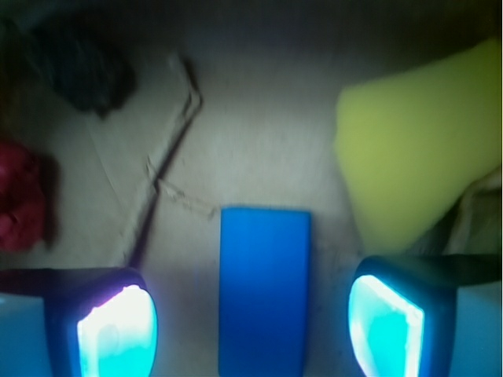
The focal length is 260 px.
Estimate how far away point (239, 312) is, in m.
0.082
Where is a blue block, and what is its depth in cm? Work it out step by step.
Location: (264, 243)
Edges: (219, 291), (306, 293)
Span in the image = √((306 − 219)² + (293 − 291)²) = 87 px
Actual span ≈ 2.7 cm
Depth = focal length × actual span / span in the image = 260 × 2.7 / 87 = 8.1 cm
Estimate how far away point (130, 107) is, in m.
0.109
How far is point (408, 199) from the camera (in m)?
0.079
